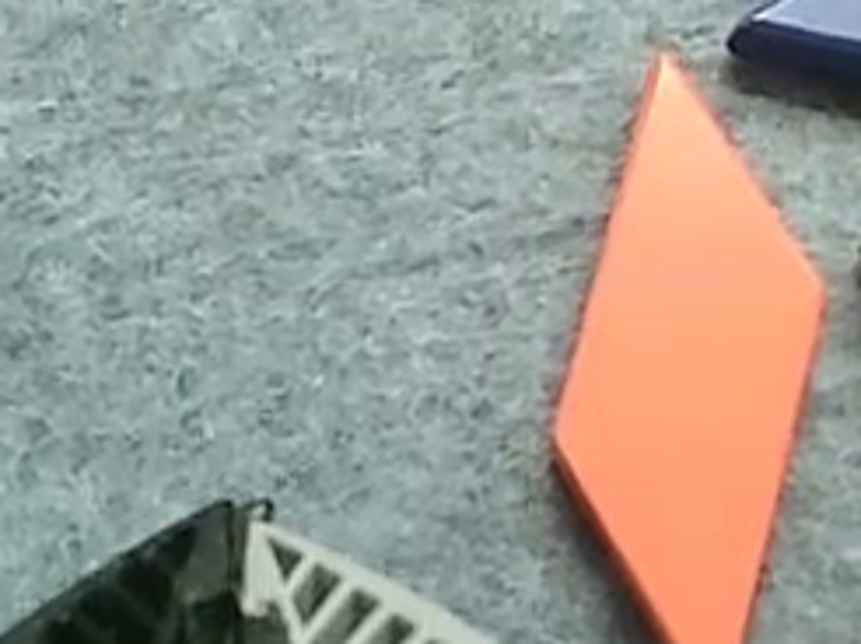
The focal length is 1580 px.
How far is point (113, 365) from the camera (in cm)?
19.1
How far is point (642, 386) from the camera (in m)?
0.17
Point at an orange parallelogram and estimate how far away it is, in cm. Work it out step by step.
Location: (687, 376)
Endpoints: (567, 355), (798, 413)
Span in the image = sqrt((798 - 567)^2 + (413 - 355)^2) = 238 px
Real span: about 2.6 cm
Depth = focal length * real span / span in the image = 1580 * 2.6 / 238 = 17.3 cm
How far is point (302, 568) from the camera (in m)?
0.12
